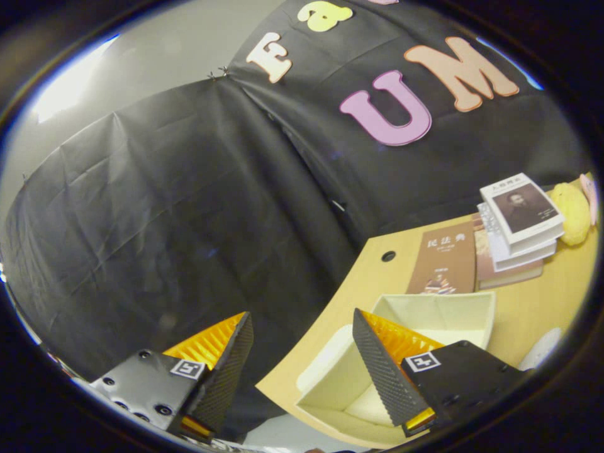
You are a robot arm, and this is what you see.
The brown book @ [445, 258] is how far from the camera? 0.426 m
Of the two, the spot at [238, 152] and the black cloth wall @ [159, 220], which is closest to the camera? The black cloth wall @ [159, 220]
Who's closer to the camera, the spot at [221, 251] or the spot at [348, 182]? The spot at [221, 251]
